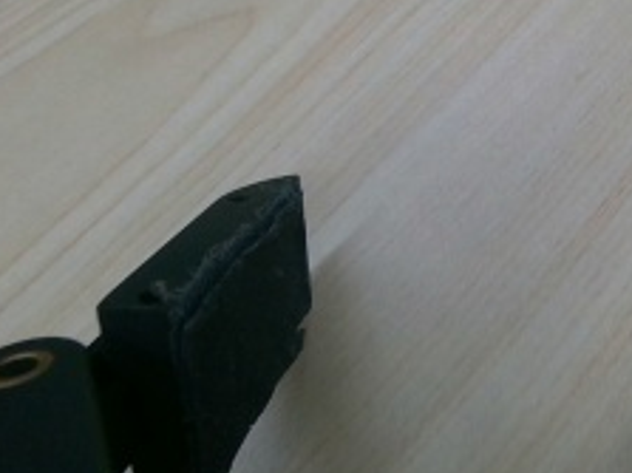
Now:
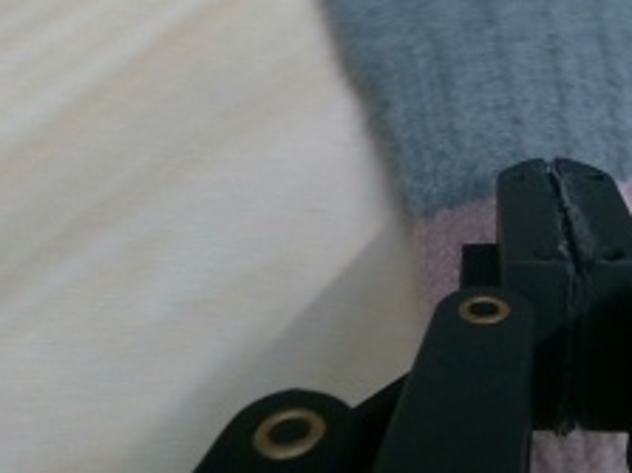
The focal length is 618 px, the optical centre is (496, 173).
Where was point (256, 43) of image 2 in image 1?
out of view
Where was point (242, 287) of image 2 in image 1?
out of view
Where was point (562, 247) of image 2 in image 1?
on the gripper
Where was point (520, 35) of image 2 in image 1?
out of view
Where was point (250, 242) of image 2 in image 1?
out of view
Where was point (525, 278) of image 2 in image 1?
on the gripper
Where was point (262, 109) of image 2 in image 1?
out of view
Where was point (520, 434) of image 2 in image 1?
on the gripper
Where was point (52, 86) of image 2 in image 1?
out of view
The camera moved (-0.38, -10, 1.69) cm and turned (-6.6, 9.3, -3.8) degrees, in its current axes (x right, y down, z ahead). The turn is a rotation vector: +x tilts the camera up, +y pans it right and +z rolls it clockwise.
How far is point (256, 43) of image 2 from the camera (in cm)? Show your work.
In image 1: out of view, so can't triangulate
Depth by eye ≈ 13.3 cm
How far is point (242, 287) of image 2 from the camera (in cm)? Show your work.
In image 1: out of view, so can't triangulate
Depth by eye ≈ 11.4 cm
